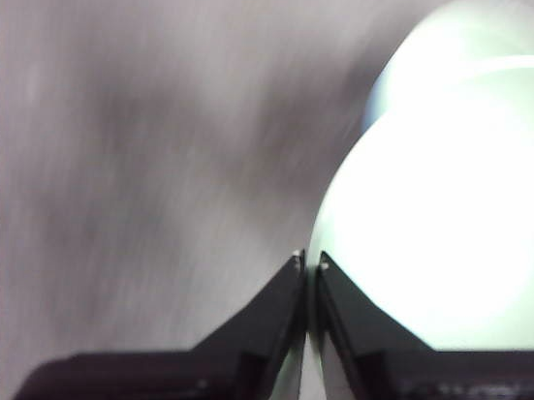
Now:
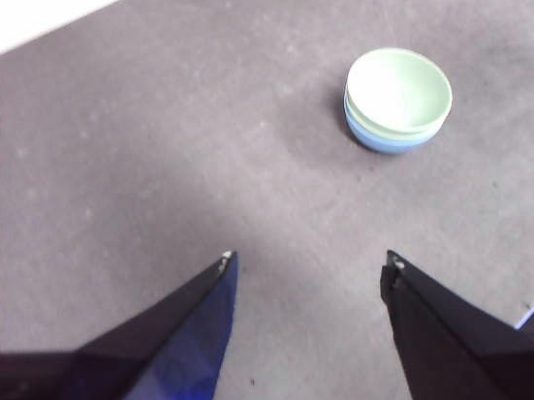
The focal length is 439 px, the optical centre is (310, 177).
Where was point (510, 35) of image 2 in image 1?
out of view
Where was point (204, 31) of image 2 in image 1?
out of view
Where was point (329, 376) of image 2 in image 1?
out of view
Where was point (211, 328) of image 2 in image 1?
on the gripper
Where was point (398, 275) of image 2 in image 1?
on the gripper
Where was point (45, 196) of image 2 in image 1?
out of view
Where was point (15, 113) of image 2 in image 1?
out of view
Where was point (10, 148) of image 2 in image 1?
out of view
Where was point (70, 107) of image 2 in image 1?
out of view
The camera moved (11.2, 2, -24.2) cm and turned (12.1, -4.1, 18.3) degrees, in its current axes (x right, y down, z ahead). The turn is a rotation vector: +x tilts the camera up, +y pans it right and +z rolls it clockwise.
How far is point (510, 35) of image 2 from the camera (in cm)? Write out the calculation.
In image 1: out of view, so can't triangulate
Estimated depth ≈ 75.6 cm
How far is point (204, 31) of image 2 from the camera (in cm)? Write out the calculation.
In image 1: out of view, so can't triangulate
Estimated depth ≈ 73.2 cm
